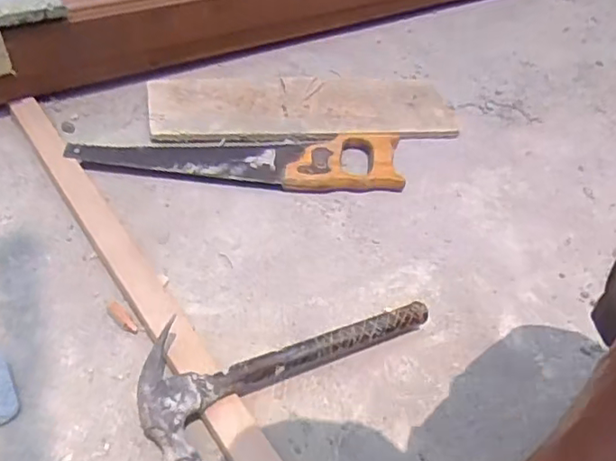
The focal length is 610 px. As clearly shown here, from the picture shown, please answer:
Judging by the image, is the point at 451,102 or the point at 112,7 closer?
the point at 112,7

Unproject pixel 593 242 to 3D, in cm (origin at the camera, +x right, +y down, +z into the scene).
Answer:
(33.5, 1.5, 74.8)

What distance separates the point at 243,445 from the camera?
48.7 cm

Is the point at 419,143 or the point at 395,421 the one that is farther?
the point at 419,143

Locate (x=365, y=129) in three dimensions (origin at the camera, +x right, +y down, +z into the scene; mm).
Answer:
(77, -137, 835)

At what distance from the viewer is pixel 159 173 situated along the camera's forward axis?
28.51 inches

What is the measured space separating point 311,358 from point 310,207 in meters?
0.237

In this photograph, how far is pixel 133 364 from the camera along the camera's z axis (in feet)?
1.762

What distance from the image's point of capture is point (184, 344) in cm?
54.9

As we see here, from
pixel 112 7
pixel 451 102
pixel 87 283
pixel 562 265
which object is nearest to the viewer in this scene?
pixel 87 283

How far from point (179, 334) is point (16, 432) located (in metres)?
0.157

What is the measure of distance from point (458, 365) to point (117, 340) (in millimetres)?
326

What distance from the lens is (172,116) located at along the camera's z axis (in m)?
0.797

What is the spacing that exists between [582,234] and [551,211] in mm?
47

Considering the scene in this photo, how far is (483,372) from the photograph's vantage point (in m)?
0.595

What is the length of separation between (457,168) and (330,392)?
0.386m

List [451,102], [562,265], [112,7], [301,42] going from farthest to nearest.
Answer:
1. [301,42]
2. [451,102]
3. [112,7]
4. [562,265]

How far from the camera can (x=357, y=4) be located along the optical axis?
1.054 meters

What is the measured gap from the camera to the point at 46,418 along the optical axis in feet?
1.612

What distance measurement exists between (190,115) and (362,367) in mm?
420

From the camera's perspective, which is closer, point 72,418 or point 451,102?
point 72,418

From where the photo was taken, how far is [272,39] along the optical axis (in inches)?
39.40

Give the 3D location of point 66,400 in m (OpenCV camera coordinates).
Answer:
(-0.209, 0.147, 0.508)
